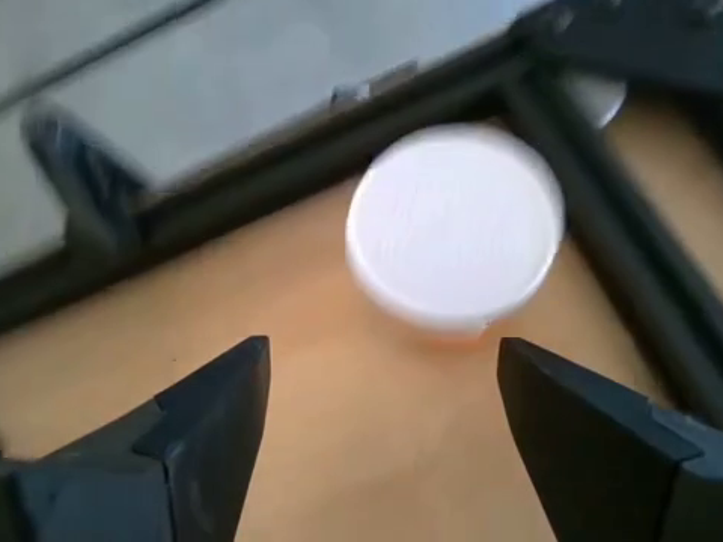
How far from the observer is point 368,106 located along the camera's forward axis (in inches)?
6.85

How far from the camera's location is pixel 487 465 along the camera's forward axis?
5.92 inches

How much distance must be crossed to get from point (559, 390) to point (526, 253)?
30 mm

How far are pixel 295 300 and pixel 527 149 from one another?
9.8 centimetres

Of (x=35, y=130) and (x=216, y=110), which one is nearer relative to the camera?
(x=35, y=130)

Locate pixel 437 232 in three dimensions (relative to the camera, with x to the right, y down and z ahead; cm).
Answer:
(1.6, -0.8, 10.7)

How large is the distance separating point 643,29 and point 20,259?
23.8cm

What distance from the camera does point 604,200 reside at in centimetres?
15.2

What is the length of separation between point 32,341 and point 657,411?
0.216 metres

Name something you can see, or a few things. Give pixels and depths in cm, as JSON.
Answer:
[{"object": "white-capped orange bottle", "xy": [454, 226], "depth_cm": 10.7}]

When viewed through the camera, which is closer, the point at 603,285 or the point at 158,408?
the point at 158,408

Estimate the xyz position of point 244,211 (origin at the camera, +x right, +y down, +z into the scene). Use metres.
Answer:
(-0.043, -0.022, 0.178)

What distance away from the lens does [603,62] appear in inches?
6.27

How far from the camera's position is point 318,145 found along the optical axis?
6.90 inches

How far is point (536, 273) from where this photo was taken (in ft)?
0.330

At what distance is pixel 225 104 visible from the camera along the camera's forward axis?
1.153 metres

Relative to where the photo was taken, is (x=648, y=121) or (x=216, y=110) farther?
(x=216, y=110)

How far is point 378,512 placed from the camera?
151 mm
